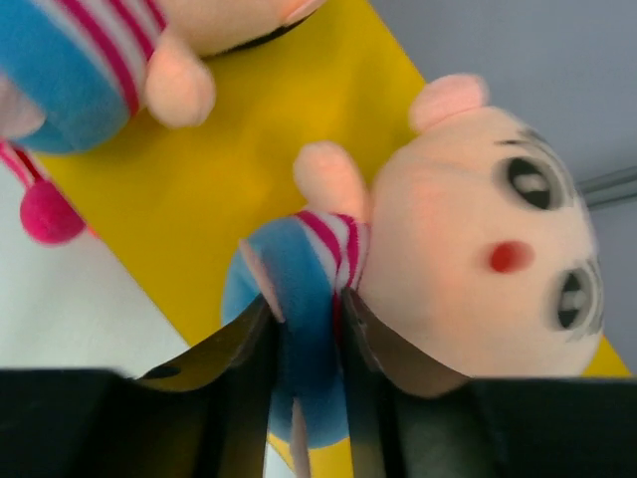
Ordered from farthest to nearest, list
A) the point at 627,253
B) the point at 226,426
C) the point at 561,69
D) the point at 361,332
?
the point at 627,253, the point at 561,69, the point at 361,332, the point at 226,426

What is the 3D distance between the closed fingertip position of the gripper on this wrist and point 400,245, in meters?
0.040

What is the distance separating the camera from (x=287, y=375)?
12.1 cm

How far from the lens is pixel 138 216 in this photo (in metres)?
0.178

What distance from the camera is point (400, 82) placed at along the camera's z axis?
0.232 m

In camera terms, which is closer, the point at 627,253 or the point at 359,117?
the point at 359,117

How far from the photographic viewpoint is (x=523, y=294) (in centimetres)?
14.8

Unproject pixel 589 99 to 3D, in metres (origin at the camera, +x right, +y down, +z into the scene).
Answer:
(0.270, -0.143, 0.384)

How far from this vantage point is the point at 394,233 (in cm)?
15.0

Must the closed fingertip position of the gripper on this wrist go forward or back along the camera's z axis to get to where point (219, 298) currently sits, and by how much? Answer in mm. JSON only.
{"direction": "forward", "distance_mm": 34}

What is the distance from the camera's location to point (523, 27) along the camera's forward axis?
33.9cm

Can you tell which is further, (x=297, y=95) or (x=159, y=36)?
(x=297, y=95)

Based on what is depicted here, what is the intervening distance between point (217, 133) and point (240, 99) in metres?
0.023

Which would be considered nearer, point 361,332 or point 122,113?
point 361,332

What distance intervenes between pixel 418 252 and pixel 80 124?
0.414 ft

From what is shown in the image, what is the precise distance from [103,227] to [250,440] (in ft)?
0.436

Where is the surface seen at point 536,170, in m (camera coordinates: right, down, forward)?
(0.088, -0.029, 0.157)

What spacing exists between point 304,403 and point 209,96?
0.109 metres

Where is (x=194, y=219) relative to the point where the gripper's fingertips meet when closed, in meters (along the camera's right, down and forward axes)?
(-0.055, -0.031, 0.036)

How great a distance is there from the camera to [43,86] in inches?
4.49

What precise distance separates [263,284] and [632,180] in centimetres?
52.1

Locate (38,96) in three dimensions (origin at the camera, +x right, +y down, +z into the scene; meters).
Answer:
(-0.084, -0.044, 0.115)

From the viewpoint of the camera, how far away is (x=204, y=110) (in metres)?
0.138

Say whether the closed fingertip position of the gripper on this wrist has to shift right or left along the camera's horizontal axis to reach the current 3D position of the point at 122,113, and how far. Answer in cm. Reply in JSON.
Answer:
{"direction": "left", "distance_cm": 6.7}

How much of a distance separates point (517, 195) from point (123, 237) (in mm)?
168

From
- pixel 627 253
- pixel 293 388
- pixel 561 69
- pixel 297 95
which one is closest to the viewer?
pixel 293 388

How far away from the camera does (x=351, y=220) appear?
0.475 ft
